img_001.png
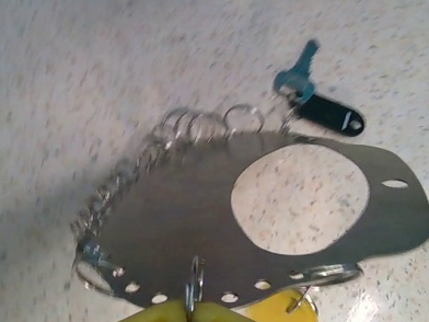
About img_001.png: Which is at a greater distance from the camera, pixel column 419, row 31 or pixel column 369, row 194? Pixel column 419, row 31 is the more distant one.
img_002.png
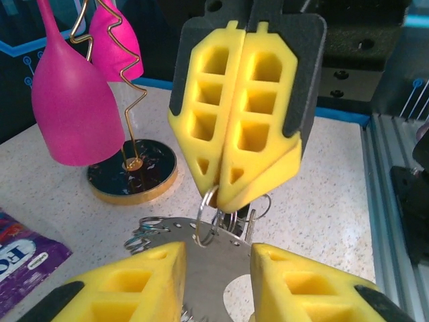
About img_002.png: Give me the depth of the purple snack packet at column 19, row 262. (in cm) Roughly 31.4 cm.
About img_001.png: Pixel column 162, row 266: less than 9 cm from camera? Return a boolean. False
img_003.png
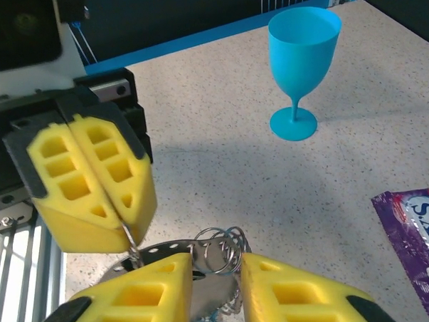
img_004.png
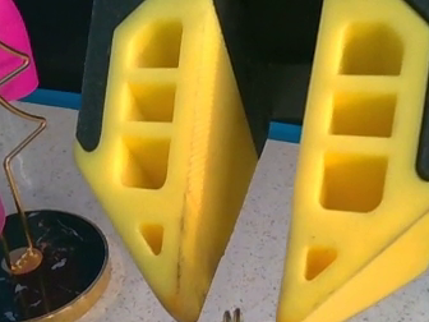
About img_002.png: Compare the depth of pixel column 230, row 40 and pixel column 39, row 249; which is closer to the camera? That would be pixel column 230, row 40.
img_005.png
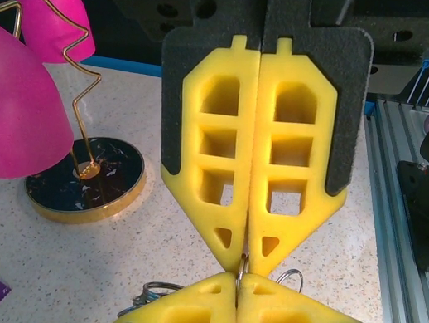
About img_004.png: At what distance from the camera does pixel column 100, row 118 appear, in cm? Depth: 10.1 cm.
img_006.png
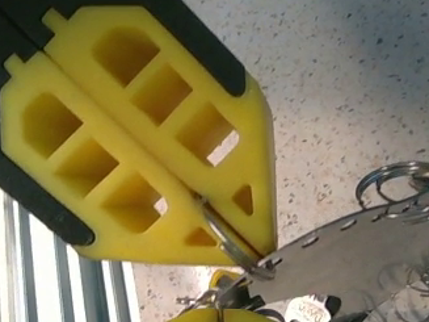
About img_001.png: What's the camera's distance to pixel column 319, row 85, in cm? Its depth is about 28.7 cm.
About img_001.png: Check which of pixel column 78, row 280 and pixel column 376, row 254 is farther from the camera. I'd go with pixel column 376, row 254.
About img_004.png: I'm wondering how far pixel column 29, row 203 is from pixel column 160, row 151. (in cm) 49.8 cm
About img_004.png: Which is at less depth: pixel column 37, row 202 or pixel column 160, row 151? Pixel column 160, row 151 is the nearer one.
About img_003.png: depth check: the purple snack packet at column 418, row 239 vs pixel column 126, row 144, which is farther The purple snack packet at column 418, row 239.
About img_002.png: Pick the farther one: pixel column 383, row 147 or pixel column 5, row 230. That would be pixel column 383, row 147.
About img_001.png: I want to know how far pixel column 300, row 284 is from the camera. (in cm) I'd estimate 22.9 cm.
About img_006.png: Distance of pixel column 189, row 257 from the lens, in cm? Somewhere near 11.0 cm.
